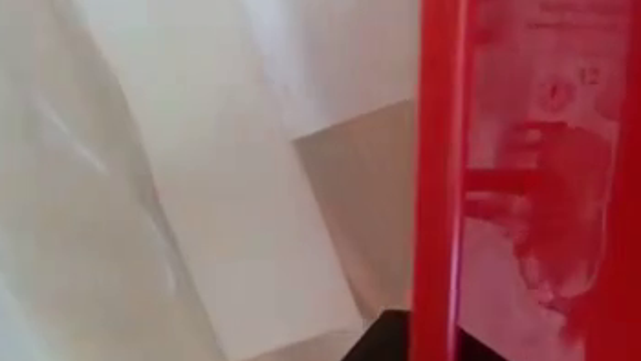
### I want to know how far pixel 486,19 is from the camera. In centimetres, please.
14.2 cm, roughly.

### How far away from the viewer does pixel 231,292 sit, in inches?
I'd say 6.4 in.

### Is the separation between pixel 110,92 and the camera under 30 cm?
Yes.

